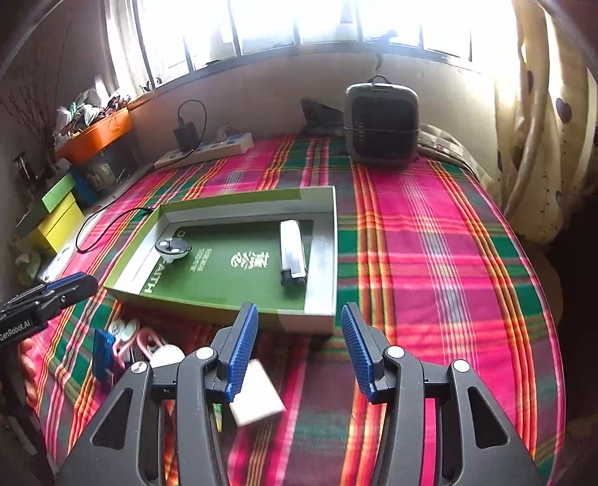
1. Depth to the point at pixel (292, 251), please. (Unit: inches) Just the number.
8.4
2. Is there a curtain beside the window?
Yes, there is.
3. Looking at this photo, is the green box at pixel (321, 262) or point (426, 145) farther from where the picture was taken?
point (426, 145)
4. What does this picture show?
A robot gripper with blue-tipped fingers faces a table covered in a colorful plaid cloth, with a shallow green and white box holding a couple of small items, and a dark boxy object near a bright window.
